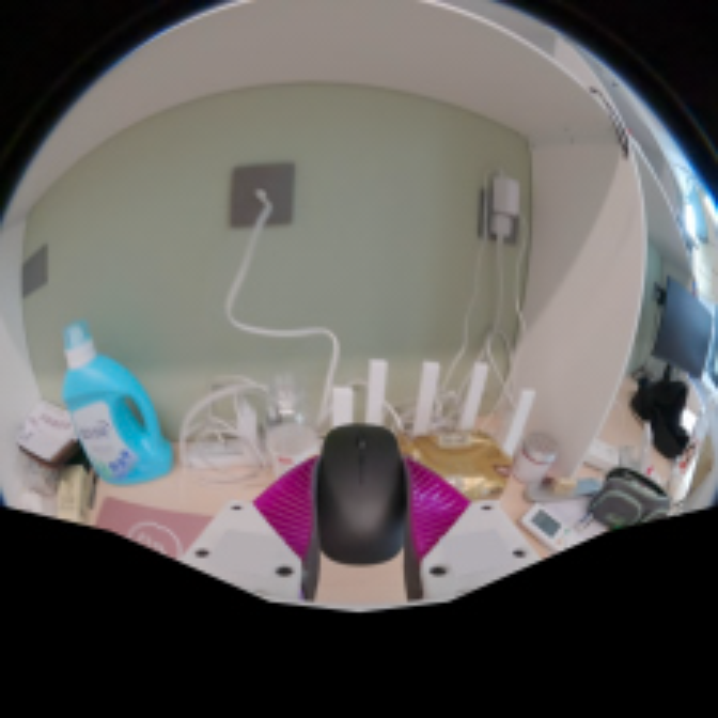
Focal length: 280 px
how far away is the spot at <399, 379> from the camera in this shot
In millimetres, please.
about 480 mm
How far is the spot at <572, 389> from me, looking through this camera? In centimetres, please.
about 35.4 cm
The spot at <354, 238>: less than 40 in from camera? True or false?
true
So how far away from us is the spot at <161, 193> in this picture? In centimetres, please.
about 27.2 cm
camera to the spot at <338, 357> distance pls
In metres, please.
about 0.440 m
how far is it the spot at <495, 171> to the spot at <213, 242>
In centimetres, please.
about 46.5 cm
